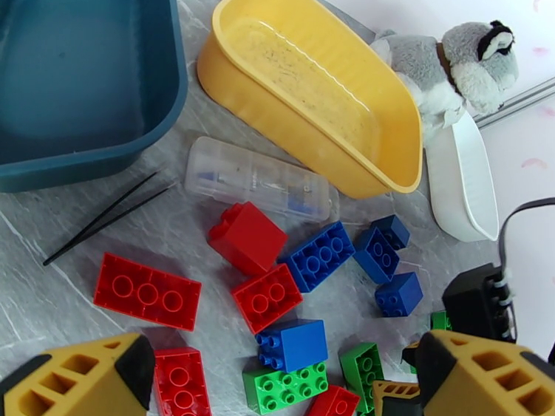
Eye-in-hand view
From the camera's view, to catch the six-stud green brick at column 272, row 391 before it topples sideways into the plush husky, put the support on its right or left side?
[A] right
[B] left
A
Moving straight from the camera at a steady speed, which of the six-stud green brick at column 272, row 391 or the plush husky would be reached later?
[A] the six-stud green brick
[B] the plush husky
B
Suppose a light puff of air blows the six-stud green brick at column 272, row 391 slightly toward the camera's right. Do the six-stud green brick at column 272, row 391 and the plush husky end up closer together or further apart?
[A] closer together
[B] further apart
A
Looking at this photo's reflection in a mirror, which side of the picture is the dark teal tub at column 93, row 71 on, left or right?
[A] right
[B] left
A
